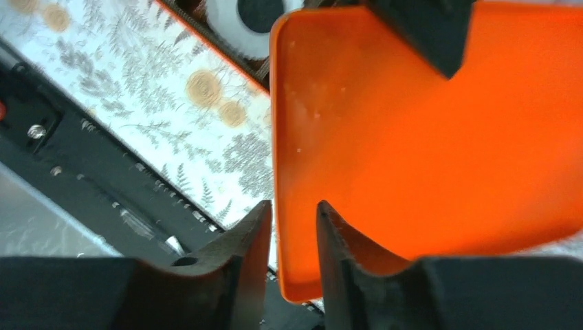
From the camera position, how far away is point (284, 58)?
15.1 centimetres

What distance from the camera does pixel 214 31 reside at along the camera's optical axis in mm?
294

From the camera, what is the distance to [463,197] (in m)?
0.23

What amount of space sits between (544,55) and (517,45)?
2.5 cm

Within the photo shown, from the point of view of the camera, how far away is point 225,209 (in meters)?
0.36

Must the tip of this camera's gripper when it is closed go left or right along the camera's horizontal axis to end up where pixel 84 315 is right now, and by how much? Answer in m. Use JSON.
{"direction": "left", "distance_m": 0.021}

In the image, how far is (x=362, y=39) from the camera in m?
0.16

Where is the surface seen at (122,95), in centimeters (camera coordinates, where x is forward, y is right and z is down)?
(33.6, -19.5, -8.3)

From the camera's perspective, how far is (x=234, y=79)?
322 mm

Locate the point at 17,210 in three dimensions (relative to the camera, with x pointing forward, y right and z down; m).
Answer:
(0.383, -0.360, 0.055)

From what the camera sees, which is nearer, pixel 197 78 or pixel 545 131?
pixel 545 131

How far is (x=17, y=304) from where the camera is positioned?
0.03 m

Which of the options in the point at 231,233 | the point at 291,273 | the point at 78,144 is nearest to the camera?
the point at 231,233

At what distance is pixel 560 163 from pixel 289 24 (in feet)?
0.80

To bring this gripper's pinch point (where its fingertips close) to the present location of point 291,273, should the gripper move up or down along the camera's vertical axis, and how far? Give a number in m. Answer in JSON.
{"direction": "down", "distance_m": 0.058}

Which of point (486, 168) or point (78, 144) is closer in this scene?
point (486, 168)

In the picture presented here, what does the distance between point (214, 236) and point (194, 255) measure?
1.018 feet

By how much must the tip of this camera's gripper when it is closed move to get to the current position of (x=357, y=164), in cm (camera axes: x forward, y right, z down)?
(4.1, 4.1, -2.1)

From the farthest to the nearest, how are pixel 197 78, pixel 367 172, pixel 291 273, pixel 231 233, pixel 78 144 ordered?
pixel 78 144
pixel 197 78
pixel 291 273
pixel 367 172
pixel 231 233

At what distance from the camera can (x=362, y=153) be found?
7.40 inches

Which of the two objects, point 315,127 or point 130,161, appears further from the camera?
point 130,161

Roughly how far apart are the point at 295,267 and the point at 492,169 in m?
0.16

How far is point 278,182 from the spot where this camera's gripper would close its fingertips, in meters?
0.03

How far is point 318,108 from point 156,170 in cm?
26.4

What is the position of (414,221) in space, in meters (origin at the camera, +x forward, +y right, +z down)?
(0.223, 0.091, 0.040)

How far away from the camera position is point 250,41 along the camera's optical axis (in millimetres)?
297

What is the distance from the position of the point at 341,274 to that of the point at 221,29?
29.2cm
